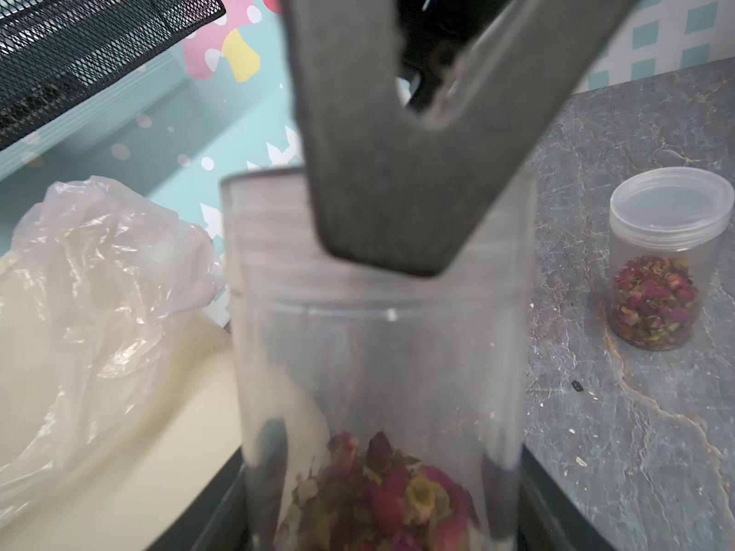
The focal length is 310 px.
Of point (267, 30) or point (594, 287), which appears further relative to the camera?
point (267, 30)

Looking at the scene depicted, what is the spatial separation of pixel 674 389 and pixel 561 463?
0.094 metres

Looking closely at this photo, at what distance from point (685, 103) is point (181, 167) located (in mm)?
748

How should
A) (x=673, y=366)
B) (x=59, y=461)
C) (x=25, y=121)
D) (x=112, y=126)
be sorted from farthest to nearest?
(x=112, y=126) > (x=25, y=121) > (x=673, y=366) > (x=59, y=461)

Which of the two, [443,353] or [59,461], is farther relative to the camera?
[59,461]

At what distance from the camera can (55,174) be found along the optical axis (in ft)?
1.436

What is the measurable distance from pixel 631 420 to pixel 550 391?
52mm

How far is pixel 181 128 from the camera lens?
0.538 m

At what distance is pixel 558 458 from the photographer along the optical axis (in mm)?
217

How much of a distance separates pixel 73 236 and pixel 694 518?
342 mm

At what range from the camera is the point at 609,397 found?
22.3 centimetres

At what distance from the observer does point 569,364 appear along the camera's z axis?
250 mm

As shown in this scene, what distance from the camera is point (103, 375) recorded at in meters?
0.126

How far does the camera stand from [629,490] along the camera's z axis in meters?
0.190

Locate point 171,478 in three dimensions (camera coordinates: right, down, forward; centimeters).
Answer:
(-10.8, 10.5, 18.0)

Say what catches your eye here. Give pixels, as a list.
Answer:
- clear jar (378, 358)

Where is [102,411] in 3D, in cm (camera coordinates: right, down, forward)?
(-10.1, 4.9, 12.5)

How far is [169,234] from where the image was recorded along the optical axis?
0.143 m
